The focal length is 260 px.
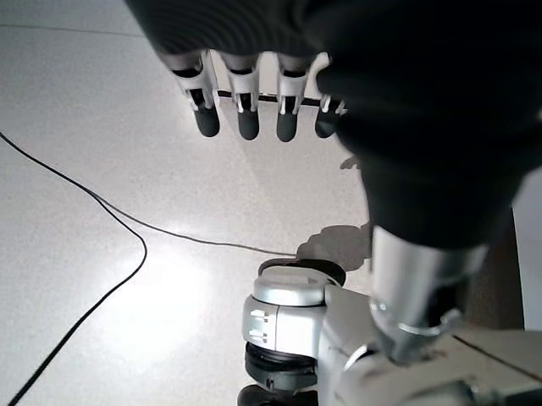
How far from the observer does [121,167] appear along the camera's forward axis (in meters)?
0.646

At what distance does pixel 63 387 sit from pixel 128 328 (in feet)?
0.538

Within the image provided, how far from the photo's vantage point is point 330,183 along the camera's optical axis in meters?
0.648

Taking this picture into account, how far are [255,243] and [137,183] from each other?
323 millimetres

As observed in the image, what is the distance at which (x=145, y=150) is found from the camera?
657 millimetres

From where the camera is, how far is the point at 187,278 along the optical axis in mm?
597

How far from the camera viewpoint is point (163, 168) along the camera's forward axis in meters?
0.649

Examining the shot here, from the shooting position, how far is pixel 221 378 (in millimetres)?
551

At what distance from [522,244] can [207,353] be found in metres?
0.683

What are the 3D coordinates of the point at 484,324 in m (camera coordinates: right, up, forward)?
(0.477, -0.222, 0.577)

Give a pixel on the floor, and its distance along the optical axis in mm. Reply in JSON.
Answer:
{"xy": [102, 169], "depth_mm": 644}

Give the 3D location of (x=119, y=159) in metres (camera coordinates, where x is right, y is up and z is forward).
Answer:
(-0.364, 0.158, 0.650)

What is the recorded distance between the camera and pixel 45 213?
621 millimetres

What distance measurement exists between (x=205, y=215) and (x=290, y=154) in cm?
26.2

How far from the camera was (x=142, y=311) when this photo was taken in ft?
1.900
